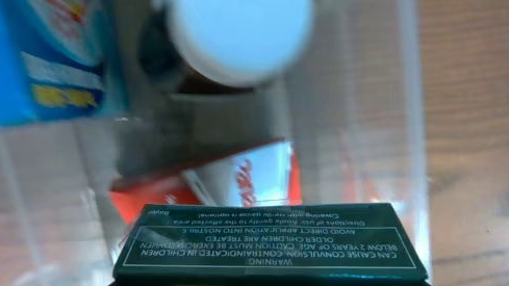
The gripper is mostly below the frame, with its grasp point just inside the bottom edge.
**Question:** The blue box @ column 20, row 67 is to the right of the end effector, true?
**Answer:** No

